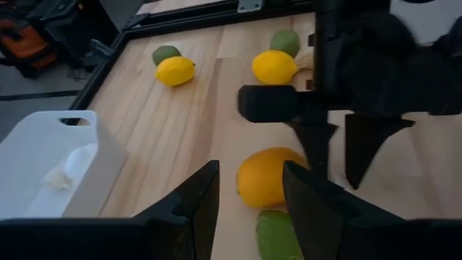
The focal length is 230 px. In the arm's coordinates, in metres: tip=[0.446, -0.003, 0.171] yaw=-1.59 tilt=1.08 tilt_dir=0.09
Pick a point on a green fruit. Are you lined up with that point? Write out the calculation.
Green fruit: pixel (279, 235)
Spot straight below the gripper: (276, 248)
Error right in the image: about 0.005 m
Error up in the image: about 0.011 m
Image right, in the arm's axes = (cos(yaw), sin(yaw)) = (cos(-1.59), sin(-1.59)) = (-0.019, -1.000)
Image up, in the arm's axes = (-sin(yaw), cos(yaw)) = (1.000, -0.019)
Move = error right * image right + error up * image up = 0.005 * (-0.019, -1.000) + 0.011 * (1.000, -0.019) = (0.011, -0.005) m
Goal = tip + move = (0.446, -0.003) + (0.011, -0.005) = (0.457, -0.008) m
Length of the move = sqrt(0.011^2 + (-0.005)^2) = 0.012 m
Lined up (within 0.02 m)? 0.012 < 0.02, so yes
